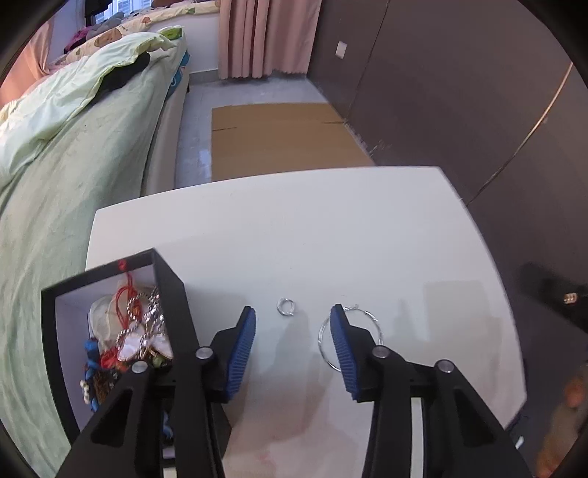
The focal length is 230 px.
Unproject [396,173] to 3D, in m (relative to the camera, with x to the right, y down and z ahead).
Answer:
(0.126, -0.095, 0.245)

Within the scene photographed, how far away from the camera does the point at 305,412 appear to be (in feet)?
0.423

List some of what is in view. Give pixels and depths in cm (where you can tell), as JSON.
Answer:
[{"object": "small silver ring", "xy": [286, 307]}, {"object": "open black box", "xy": [173, 294], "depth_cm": 11.8}, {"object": "green bed", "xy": [74, 166]}, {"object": "white tabletop", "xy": [331, 239], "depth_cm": 19.2}, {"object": "large thin silver hoop", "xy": [371, 324]}]

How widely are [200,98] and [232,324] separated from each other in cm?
143.2

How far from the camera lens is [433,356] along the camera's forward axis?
0.508 feet

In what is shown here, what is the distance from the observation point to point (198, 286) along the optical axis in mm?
159

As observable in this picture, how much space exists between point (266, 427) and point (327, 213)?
185 millimetres

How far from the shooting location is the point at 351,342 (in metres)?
0.085

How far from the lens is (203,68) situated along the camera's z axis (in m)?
1.056

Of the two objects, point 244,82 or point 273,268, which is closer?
point 273,268

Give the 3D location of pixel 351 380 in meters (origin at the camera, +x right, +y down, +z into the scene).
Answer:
(0.021, 0.047, 0.072)

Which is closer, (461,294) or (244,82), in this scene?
(461,294)

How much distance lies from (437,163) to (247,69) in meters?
1.259

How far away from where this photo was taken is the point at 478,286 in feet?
0.625

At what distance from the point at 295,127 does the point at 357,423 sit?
112.1 centimetres

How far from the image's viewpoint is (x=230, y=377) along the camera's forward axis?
0.225ft

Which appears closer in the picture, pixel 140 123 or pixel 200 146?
pixel 140 123

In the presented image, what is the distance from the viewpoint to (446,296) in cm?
18.2
